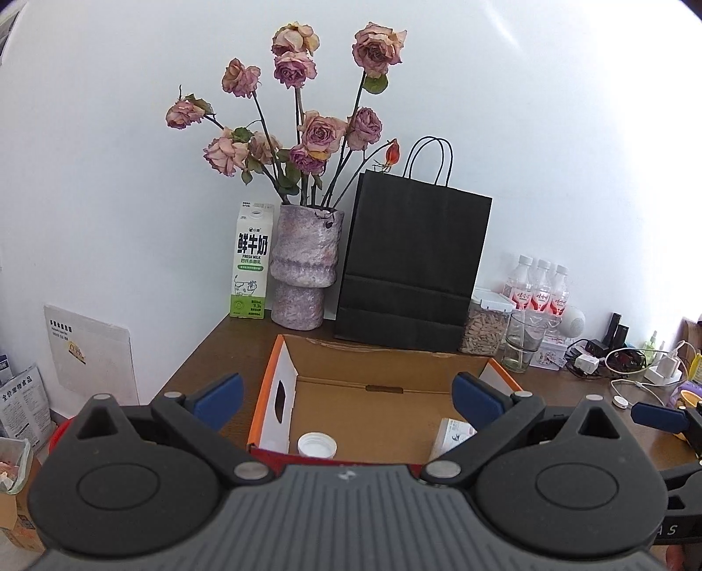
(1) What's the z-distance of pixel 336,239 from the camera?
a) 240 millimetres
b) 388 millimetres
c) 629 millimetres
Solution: c) 629 millimetres
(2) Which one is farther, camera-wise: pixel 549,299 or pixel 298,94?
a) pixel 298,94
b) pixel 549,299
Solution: b) pixel 549,299
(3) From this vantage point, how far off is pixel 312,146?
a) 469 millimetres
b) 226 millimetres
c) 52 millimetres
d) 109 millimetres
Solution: a) 469 millimetres
